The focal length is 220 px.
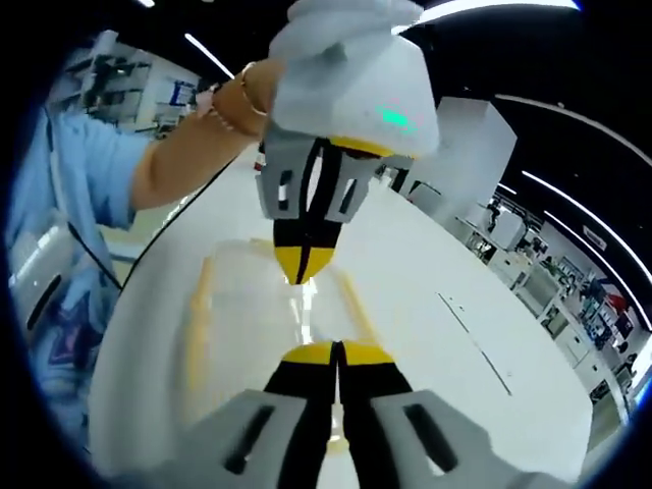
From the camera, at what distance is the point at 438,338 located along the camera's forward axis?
0.31 meters

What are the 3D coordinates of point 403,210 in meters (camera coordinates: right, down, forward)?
(0.351, -0.198, 1.101)

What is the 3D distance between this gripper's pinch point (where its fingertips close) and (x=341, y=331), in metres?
0.14

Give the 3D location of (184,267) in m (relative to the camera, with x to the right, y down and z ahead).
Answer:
(-0.210, 0.028, 0.238)

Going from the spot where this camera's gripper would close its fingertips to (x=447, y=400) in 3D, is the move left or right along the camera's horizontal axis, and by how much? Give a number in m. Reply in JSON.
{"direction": "right", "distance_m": 0.133}

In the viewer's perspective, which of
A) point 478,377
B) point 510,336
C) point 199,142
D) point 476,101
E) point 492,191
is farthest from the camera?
point 492,191

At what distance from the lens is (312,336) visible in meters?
0.24

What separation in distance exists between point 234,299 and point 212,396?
0.13 m

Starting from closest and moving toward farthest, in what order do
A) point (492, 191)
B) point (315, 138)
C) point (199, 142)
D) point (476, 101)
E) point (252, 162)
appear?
point (315, 138), point (199, 142), point (252, 162), point (476, 101), point (492, 191)

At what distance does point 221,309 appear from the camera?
0.22 meters

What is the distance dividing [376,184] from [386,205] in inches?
21.60

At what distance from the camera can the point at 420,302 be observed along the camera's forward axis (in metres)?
0.39

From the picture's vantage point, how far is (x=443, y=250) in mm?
765

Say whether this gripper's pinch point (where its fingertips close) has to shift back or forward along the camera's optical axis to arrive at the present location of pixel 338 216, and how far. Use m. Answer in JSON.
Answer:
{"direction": "forward", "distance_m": 0.024}

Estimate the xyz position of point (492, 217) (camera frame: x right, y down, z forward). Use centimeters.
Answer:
(203.1, -39.3, 227.7)

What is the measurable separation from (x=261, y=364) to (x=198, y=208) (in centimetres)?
35.0

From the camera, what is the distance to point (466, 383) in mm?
235

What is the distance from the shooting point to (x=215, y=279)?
24.8cm

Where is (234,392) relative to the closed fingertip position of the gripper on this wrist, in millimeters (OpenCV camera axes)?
(-104, 75, 15)

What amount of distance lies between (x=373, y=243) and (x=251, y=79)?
0.47 m

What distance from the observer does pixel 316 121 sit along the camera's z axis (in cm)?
6.3

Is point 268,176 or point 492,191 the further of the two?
point 492,191

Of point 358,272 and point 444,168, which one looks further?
point 444,168

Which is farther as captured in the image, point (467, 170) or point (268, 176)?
point (467, 170)

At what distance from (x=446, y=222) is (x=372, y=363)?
3.14 metres

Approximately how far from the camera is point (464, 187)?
258.1cm

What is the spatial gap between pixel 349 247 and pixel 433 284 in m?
0.22
